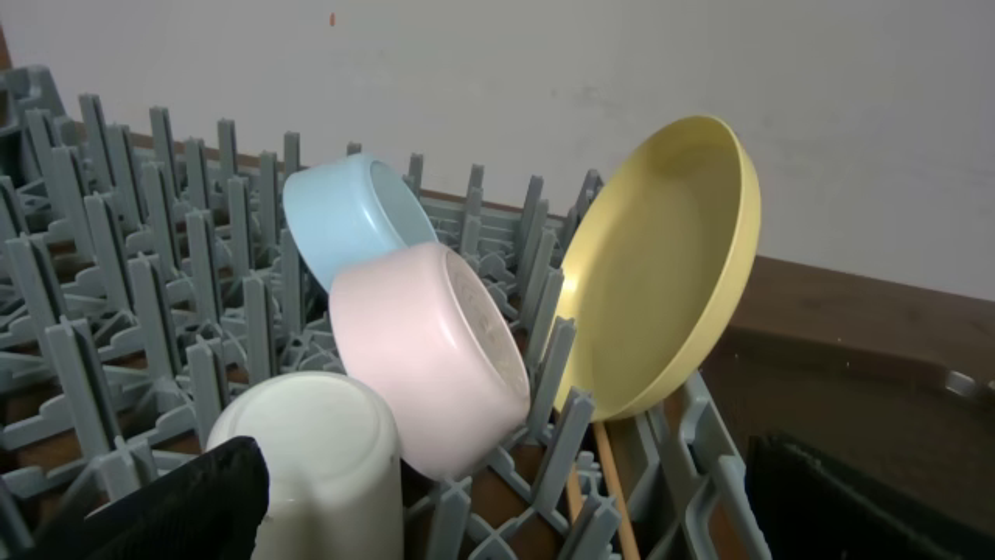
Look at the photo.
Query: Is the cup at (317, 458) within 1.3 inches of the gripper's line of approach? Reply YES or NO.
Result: NO
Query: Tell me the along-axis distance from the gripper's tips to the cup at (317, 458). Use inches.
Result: 1.7
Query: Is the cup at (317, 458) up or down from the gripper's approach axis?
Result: down
